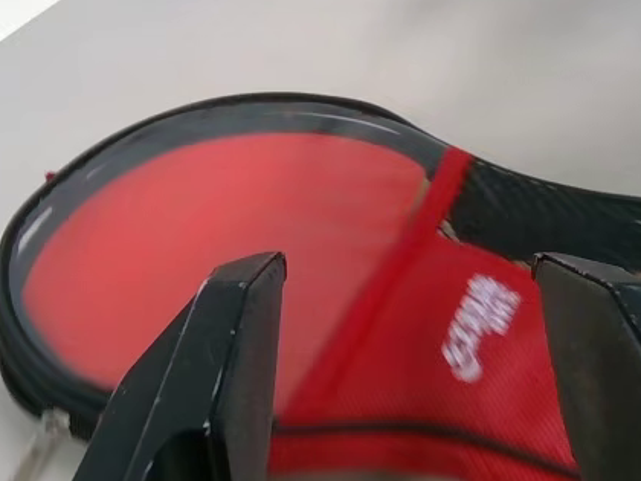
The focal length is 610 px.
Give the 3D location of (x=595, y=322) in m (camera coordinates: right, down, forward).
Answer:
(0.036, 0.011, 0.078)

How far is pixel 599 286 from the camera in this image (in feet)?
0.255

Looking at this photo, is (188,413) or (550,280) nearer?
(188,413)

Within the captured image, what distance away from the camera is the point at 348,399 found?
16.1cm

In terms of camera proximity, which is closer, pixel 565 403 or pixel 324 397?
pixel 565 403

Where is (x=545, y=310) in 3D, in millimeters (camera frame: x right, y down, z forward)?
(39, 12, 104)

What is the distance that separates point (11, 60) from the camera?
444mm

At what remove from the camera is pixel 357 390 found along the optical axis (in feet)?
0.534

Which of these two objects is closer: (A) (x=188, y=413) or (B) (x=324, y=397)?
(A) (x=188, y=413)

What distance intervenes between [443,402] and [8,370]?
146mm

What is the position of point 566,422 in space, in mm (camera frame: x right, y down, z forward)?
(37, 28, 90)

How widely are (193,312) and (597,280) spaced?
0.053 m

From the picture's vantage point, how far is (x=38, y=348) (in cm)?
20.6

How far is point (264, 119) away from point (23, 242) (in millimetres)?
114

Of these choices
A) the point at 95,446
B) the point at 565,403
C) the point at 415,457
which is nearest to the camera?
the point at 95,446

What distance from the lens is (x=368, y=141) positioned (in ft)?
0.859

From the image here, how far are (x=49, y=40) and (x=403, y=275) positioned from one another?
38.5cm

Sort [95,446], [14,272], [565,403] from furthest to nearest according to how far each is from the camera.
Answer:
[14,272]
[565,403]
[95,446]

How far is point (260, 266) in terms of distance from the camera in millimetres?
91

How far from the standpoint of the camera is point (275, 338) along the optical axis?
0.314 ft

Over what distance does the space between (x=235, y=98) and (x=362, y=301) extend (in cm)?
14.7

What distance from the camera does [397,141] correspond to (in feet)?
0.847
